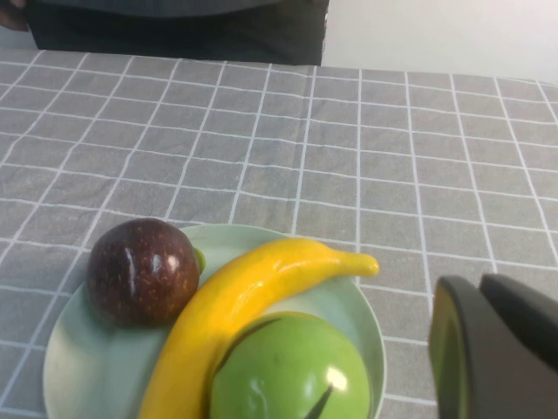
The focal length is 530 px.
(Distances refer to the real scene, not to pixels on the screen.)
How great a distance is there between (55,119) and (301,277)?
1.010 ft

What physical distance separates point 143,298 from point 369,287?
0.159 meters

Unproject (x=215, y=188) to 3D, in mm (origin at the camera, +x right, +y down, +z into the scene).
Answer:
(-52, -27, 444)

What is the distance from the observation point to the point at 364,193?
452mm

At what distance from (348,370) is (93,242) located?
22.7cm

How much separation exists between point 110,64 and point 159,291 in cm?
36.8

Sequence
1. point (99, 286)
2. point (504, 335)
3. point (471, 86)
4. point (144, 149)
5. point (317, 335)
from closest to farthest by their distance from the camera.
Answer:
point (504, 335)
point (317, 335)
point (99, 286)
point (144, 149)
point (471, 86)

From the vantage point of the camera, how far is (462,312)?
0.323ft

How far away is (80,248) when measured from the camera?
38.6 centimetres

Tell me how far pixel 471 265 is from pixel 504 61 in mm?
463

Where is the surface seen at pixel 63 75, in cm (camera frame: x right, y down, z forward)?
(-22.5, -15.3, 56.2)

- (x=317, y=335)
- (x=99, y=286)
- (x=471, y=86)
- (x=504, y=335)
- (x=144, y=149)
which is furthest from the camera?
(x=471, y=86)

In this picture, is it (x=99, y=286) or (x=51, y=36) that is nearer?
(x=99, y=286)

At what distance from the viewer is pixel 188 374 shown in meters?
0.270

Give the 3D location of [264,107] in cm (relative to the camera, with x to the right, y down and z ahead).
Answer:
(-1.3, -11.6, 54.4)

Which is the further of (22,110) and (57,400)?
(22,110)

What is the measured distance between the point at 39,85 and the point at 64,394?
14.45 inches

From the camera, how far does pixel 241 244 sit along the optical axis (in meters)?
0.387

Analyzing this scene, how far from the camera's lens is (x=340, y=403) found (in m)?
0.238

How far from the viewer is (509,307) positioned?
0.326 ft

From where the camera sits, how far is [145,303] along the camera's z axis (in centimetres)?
30.6

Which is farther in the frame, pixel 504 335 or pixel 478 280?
pixel 478 280

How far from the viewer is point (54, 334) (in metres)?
0.313
